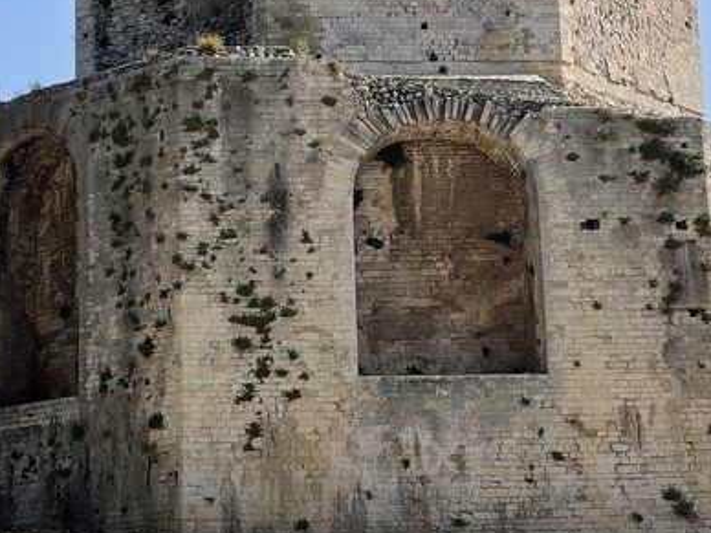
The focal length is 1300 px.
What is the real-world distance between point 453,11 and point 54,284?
6318 millimetres

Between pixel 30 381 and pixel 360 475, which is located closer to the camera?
pixel 360 475

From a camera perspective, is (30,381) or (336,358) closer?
(336,358)

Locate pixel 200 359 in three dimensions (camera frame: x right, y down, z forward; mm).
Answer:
(-1639, 993, 13568)

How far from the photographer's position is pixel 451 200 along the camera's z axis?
1614cm

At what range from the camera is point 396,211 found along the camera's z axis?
16049mm

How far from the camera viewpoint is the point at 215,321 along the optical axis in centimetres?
1375

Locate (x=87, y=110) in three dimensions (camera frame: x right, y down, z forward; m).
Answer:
(-3.16, -1.81, 15.33)

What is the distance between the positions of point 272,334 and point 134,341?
1.54m

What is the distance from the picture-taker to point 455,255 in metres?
16.1

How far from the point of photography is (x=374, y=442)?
13705 millimetres

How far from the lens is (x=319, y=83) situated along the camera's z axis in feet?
48.6

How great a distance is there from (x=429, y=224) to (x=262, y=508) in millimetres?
4515

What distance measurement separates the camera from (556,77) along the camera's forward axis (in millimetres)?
17290

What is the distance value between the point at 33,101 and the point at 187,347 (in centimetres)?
434

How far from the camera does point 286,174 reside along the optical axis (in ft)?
47.2

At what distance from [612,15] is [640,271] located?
5.04m

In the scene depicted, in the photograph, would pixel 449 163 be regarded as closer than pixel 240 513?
No

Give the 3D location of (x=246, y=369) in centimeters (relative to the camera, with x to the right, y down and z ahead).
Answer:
(-116, 110, 1364)

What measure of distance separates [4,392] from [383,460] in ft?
17.6

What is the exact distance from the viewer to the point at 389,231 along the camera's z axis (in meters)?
16.0
